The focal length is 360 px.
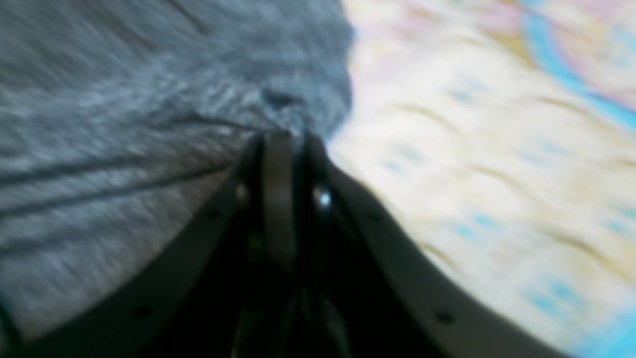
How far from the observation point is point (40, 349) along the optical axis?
0.152 feet

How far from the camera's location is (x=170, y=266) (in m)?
0.067

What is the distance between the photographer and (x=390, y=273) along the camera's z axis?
0.067 metres

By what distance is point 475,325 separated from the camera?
57 mm

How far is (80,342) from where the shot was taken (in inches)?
1.89

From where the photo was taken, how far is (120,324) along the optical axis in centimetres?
5.2

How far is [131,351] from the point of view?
47 mm

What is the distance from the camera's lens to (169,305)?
0.057m

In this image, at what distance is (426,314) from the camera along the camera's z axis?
0.058 metres
